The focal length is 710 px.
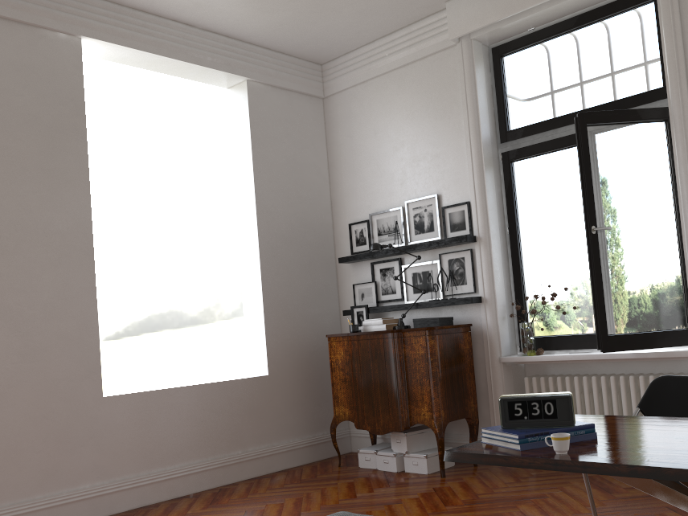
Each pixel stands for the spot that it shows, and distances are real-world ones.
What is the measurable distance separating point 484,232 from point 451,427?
1761 mm

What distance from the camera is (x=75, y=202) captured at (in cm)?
536

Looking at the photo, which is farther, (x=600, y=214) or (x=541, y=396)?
(x=600, y=214)

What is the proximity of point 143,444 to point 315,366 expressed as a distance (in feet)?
6.48

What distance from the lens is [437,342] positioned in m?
5.74

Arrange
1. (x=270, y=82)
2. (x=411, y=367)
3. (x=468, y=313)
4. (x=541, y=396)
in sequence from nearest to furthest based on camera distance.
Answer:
(x=541, y=396) → (x=411, y=367) → (x=468, y=313) → (x=270, y=82)

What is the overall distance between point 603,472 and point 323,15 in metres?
5.07

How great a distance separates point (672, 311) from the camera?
17.0 ft

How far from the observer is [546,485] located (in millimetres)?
5122

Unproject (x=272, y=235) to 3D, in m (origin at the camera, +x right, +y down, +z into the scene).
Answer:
(-0.67, -0.21, 6.76)

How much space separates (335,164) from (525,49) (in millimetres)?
2164

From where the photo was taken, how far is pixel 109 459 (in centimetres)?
528

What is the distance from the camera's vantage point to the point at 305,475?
6.13m

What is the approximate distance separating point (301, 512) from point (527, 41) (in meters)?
4.26

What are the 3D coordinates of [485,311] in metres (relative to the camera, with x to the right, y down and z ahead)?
(1.20, 0.46, 6.07)

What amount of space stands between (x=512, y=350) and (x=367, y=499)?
1911mm

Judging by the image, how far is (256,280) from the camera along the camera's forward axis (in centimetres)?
663

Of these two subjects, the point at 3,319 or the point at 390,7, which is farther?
the point at 390,7

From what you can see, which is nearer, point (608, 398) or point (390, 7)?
point (608, 398)

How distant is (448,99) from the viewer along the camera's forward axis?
6424 mm

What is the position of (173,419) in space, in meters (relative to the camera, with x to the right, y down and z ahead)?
(-1.39, 1.31, 5.72)

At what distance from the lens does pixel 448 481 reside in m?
5.46

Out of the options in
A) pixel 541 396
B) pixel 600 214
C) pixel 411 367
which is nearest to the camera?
pixel 541 396
